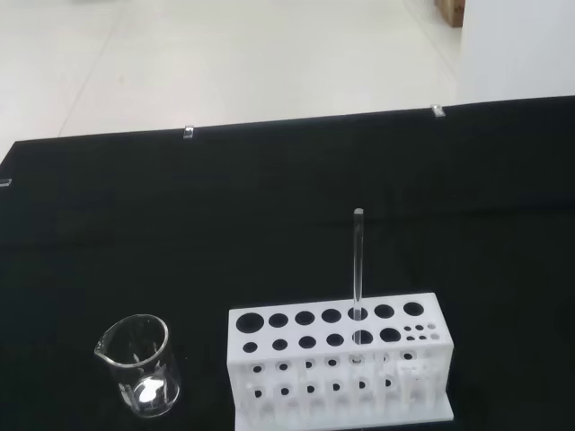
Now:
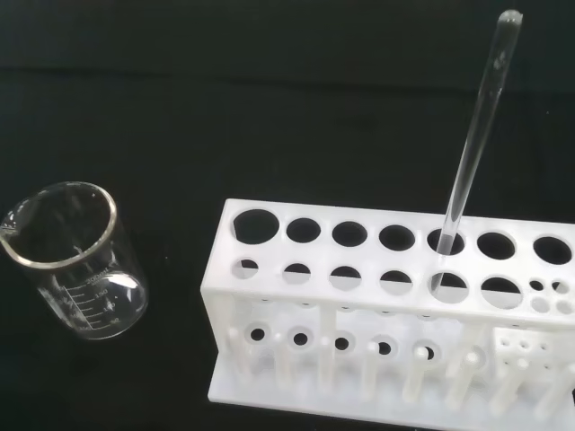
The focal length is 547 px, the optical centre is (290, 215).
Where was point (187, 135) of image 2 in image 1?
[181, 274]
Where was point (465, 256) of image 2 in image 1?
[369, 319]
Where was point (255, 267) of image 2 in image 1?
[255, 345]
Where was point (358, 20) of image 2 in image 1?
[281, 179]
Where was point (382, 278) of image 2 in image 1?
[327, 339]
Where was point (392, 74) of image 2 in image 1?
[310, 214]
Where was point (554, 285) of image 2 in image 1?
[416, 326]
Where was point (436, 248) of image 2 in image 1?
[353, 317]
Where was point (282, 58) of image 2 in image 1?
[235, 212]
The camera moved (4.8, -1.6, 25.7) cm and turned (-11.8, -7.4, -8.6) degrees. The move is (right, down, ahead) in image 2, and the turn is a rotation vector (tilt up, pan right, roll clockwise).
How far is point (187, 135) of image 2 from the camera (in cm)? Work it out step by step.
In image 1: (181, 274)
Lens distortion: small
With the camera's turn undone = (181, 274) rotated by (11.8, 7.4, 8.6) degrees = (254, 150)
Shift in x = 254 - 187 = 67 px
Pixels from centre = 254 - 290 = -36 px
Depth = (focal length × move right - pixels from centre × move ahead) / shift = (547 × 4.8 - (-36) × 25.7) / 67 = (2625.6 - (-925.2)) / 67 = 3550.8 / 67 = 53.0 cm
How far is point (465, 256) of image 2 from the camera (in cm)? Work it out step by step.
In image 1: (369, 319)
Lens distortion: small
With the camera's turn undone = (369, 319) rotated by (11.8, 7.4, 8.6) degrees = (432, 223)
Shift in x = 432 - 465 = -33 px
Pixels from centre = 432 - 290 = 142 px
Depth = (focal length × move right - pixels from centre × move ahead) / shift = (547 × 4.8 - 142 × 25.7) / (-33) = (2625.6 - 3649.4) / (-33) = -1023.8 / (-33) = 31.0 cm
